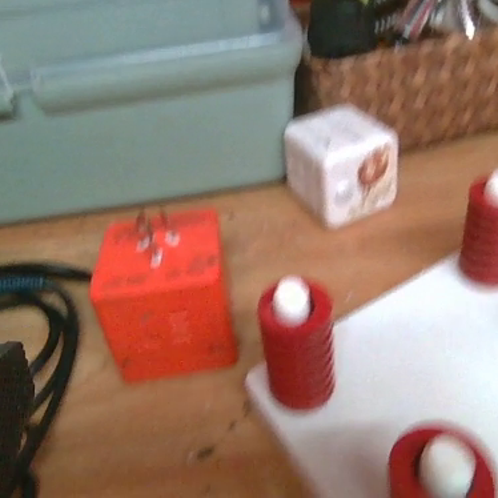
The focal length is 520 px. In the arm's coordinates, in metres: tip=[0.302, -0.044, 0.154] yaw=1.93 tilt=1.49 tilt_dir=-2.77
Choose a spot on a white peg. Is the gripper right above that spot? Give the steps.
White peg: pixel (293, 298)
Spot straight below the gripper: below the picture
Gap right in the picture ~ -0.001 m
Gap up in the picture ~ 0.084 m
Picture right, in the arm's axes = (cos(yaw), sin(yaw)) = (cos(1.93), sin(1.93)) = (-0.352, 0.936)
Picture up, in the arm's axes = (-sin(yaw), cos(yaw)) = (-0.936, -0.352)
Move = gap right * picture right + gap up * picture up = -0.001 * (-0.352, 0.936) + 0.084 * (-0.936, -0.352) = (-0.078, -0.031) m
Goal = tip + move = (0.302, -0.044) + (-0.078, -0.031) = (0.224, -0.075) m
Length of the move = sqrt((-0.078)**2 + (-0.031)**2) = 0.084 m
Lined up (within 0.02 m)? 0.084 >= 0.02, so no
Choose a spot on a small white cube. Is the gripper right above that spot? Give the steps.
Small white cube: pixel (338, 165)
Spot straight below the gripper: below the picture
Gap right in the picture ~ 0.029 m
Gap up in the picture ~ 0.216 m
Picture right, in the arm's axes = (cos(yaw), sin(yaw)) = (cos(1.93), sin(1.93)) = (-0.352, 0.936)
Picture up, in the arm's axes = (-sin(yaw), cos(yaw)) = (-0.936, -0.352)
Move = gap right * picture right + gap up * picture up = 0.029 * (-0.352, 0.936) + 0.216 * (-0.936, -0.352) = (-0.212, -0.049) m
Goal = tip + move = (0.302, -0.044) + (-0.212, -0.049) = (0.090, -0.093) m
Length of the move = sqrt((-0.212)**2 + (-0.049)**2) = 0.218 m
Lined up (within 0.02 m)? 0.218 >= 0.02, so no
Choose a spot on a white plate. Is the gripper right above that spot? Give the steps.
White plate: pixel (437, 357)
Spot straight below the gripper: below the picture
Gap right in the picture ~ 0.060 m
Gap up in the picture ~ 0.100 m
Picture right, in the arm's axes = (cos(yaw), sin(yaw)) = (cos(1.93), sin(1.93)) = (-0.352, 0.936)
Picture up, in the arm's axes = (-sin(yaw), cos(yaw)) = (-0.936, -0.352)
Move = gap right * picture right + gap up * picture up = 0.060 * (-0.352, 0.936) + 0.100 * (-0.936, -0.352) = (-0.115, 0.021) m
Goal = tip + move = (0.302, -0.044) + (-0.115, 0.021) = (0.187, -0.023) m
Length of the move = sqrt((-0.115)**2 + 0.021**2) = 0.117 m
Lined up (within 0.02 m)? 0.117 >= 0.02, so no
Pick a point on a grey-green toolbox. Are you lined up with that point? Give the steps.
Grey-green toolbox: pixel (64, 19)
Spot straight below the gripper: below the picture
Gap right in the picture ~ -0.126 m
Gap up in the picture ~ 0.247 m
Picture right, in the arm's axes = (cos(yaw), sin(yaw)) = (cos(1.93), sin(1.93)) = (-0.352, 0.936)
Picture up, in the arm's axes = (-sin(yaw), cos(yaw)) = (-0.936, -0.352)
Move = gap right * picture right + gap up * picture up = -0.126 * (-0.352, 0.936) + 0.247 * (-0.936, -0.352) = (-0.187, -0.205) m
Goal = tip + move = (0.302, -0.044) + (-0.187, -0.205) = (0.115, -0.249) m
Length of the move = sqrt((-0.187)**2 + (-0.205)**2) = 0.277 m
Lined up (within 0.02 m)? 0.277 >= 0.02, so no
